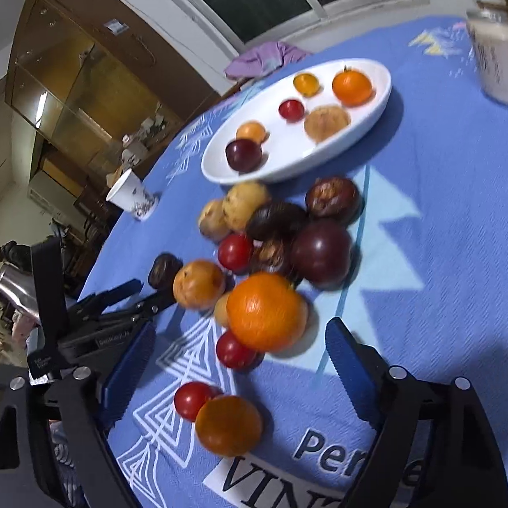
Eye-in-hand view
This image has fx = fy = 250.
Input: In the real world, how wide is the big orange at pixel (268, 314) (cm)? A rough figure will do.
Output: 4
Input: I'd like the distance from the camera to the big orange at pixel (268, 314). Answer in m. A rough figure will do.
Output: 0.12
